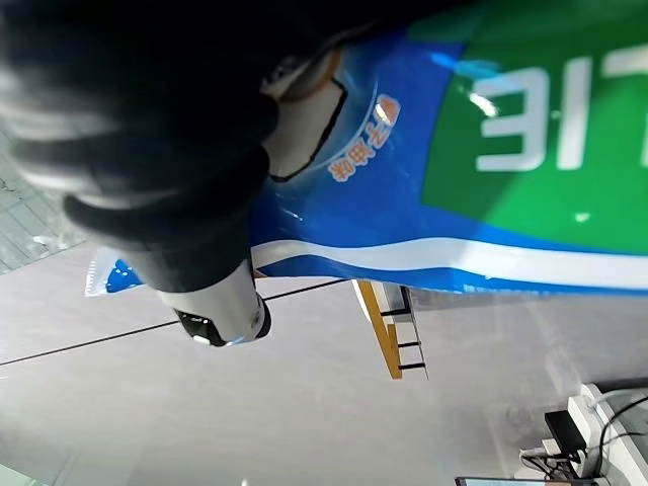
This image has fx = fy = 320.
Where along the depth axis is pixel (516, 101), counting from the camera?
7.2 cm
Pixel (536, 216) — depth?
7.6 cm
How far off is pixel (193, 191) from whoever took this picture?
6.5 cm
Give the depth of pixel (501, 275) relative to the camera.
8.8 cm
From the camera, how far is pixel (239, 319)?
9.8 cm
